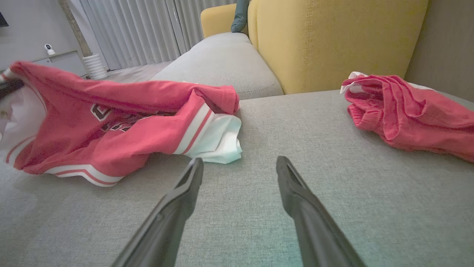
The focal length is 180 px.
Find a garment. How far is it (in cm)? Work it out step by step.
Pixel: (84, 127)
Opposite edges: (112, 185), (124, 83)
Apparent size = √((124 - 112)² + (185 - 83)²) = 103 px
Actual size ≈ 11.9 cm
Distance from the camera = focal length · actual size / apparent size = 180 · 11.9 / 103 = 20.8 cm
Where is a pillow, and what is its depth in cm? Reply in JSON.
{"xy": [239, 23], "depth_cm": 202.9}
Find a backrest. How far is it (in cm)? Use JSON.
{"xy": [320, 39], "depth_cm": 43.3}
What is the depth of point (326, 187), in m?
0.17
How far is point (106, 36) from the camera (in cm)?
321.5
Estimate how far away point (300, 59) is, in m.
0.48
